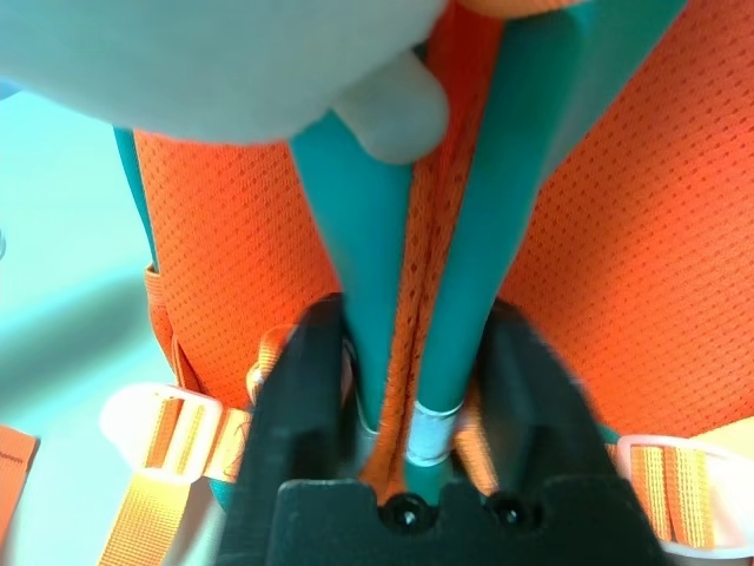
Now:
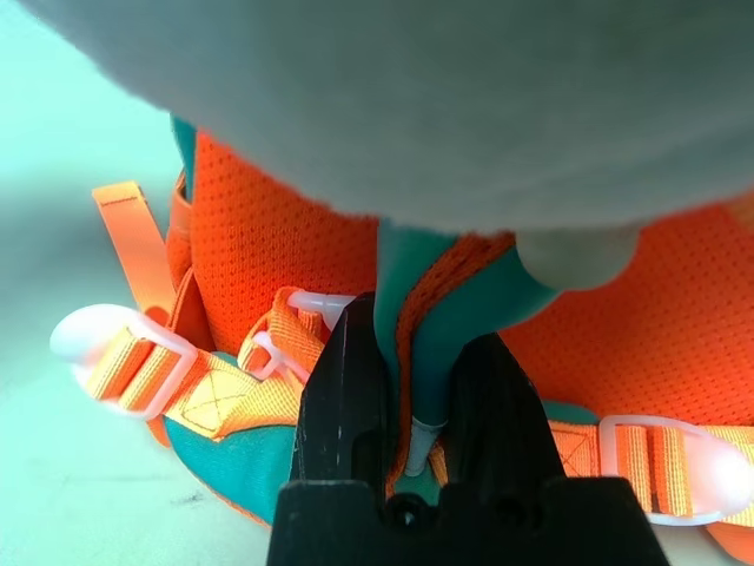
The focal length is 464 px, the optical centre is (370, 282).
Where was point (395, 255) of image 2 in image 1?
moved
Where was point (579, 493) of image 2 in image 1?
on the gripper
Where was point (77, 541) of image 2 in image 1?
out of view
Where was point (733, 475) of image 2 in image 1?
out of view
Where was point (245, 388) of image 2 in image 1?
out of view
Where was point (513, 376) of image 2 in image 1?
on the gripper
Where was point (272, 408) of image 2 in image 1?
out of view
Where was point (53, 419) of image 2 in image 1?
out of view
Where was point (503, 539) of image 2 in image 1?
on the gripper
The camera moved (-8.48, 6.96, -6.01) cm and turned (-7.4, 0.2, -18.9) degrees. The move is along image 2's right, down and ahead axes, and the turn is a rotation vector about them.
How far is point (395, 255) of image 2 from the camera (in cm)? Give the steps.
In image 1: it moved, so can't triangulate
Estimated depth ~ 8.4 cm
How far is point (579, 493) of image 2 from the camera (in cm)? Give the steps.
In image 1: it moves with the camera, so can't triangulate
Estimated depth ~ 6.4 cm
